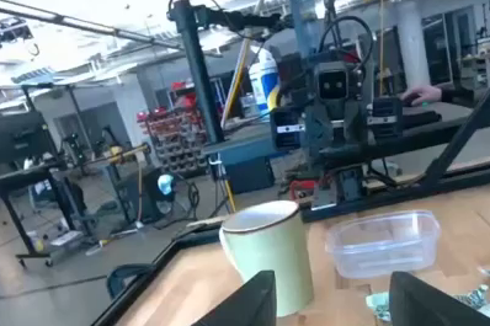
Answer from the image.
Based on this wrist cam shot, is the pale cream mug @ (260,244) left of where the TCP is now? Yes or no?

Yes.

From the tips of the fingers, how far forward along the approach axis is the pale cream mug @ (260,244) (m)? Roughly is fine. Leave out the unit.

0.26

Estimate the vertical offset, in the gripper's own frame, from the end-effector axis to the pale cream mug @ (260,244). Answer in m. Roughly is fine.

0.10 down

